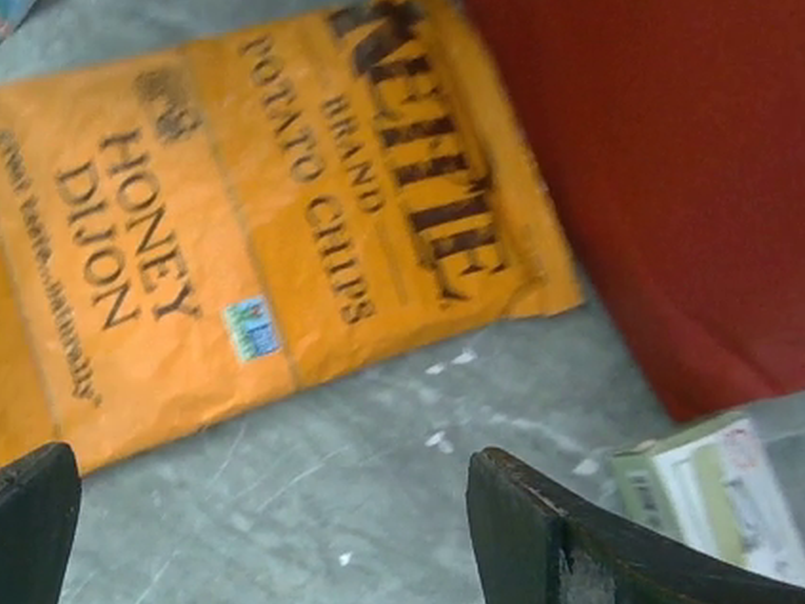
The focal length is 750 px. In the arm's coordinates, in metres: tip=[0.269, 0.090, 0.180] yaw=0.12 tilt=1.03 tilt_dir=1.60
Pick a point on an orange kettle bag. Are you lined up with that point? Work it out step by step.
Orange kettle bag: pixel (195, 282)
Where the gripper would land if lowered straight down: (235, 467)
Offset right in the picture ≈ -0.019 m
Offset up in the picture ≈ 0.075 m
Picture right, in the arm's axes = (cos(yaw), sin(yaw)) = (cos(0.12), sin(0.12)) = (0.993, 0.120)
Picture up, in the arm's axes = (-sin(yaw), cos(yaw)) = (-0.120, 0.993)
Move = offset right × picture right + offset up × picture up = -0.019 × (0.993, 0.120) + 0.075 × (-0.120, 0.993) = (-0.028, 0.072) m
New position = tip + move = (0.269, 0.090) + (-0.028, 0.072) = (0.241, 0.162) m
Length of the move = √((-0.028)² + 0.072²) = 0.077 m
Lined up (within 0.02 m)? 0.077 ≥ 0.02, so no
